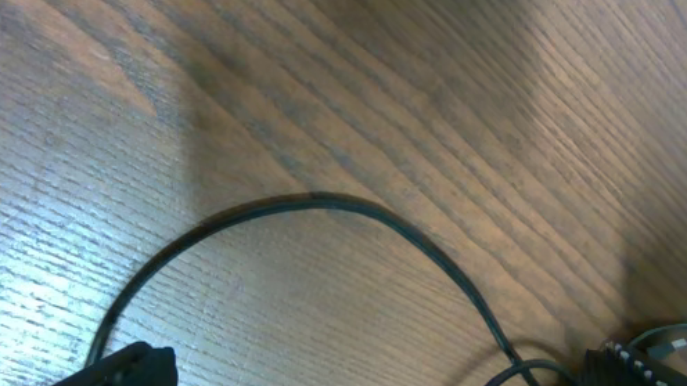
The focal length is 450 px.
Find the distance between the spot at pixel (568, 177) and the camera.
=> That's 23.5 cm.
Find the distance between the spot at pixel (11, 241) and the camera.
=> About 16.9 cm.
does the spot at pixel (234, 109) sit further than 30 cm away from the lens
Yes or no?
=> no
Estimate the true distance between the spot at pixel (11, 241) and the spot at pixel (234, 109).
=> 9.2 cm or so.
